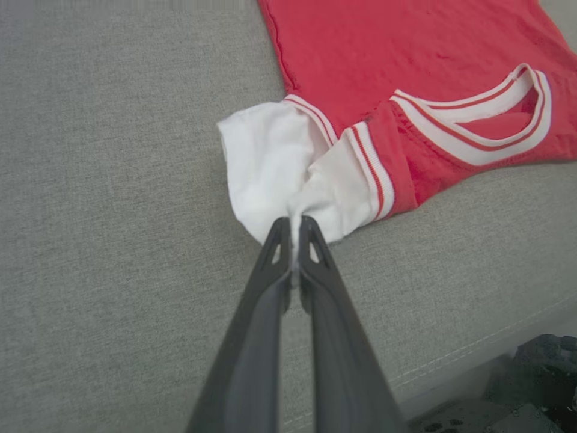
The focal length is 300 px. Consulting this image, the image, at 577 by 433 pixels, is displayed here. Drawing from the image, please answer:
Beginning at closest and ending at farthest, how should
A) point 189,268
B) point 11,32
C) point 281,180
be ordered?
point 281,180 → point 189,268 → point 11,32

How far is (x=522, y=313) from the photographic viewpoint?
0.202 metres

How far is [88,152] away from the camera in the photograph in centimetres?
17.4

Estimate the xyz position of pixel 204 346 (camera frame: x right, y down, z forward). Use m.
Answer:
(-0.046, 0.070, 0.159)

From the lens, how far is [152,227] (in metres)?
0.168

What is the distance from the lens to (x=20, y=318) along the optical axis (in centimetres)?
14.4

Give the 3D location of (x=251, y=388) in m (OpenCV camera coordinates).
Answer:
(-0.007, 0.033, 0.057)

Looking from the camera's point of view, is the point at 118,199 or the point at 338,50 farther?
the point at 338,50

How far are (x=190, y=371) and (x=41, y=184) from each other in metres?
0.137

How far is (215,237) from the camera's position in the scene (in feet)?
0.570

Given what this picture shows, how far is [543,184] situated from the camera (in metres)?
0.232

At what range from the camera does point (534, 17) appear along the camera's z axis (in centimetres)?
29.2

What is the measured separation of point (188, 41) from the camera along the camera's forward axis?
8.46 inches

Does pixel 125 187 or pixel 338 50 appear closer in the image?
pixel 125 187

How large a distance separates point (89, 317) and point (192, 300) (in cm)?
5.3

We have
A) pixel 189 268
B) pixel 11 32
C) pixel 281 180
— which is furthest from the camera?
pixel 11 32

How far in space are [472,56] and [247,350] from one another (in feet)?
1.015

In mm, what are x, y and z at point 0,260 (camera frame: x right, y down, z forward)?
(-155, 24, 149)

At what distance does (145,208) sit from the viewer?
0.559ft

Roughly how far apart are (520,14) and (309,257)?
1.244 feet

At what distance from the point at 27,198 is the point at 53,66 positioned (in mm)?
99

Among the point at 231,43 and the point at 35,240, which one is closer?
the point at 35,240

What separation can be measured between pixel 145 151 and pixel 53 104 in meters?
0.071
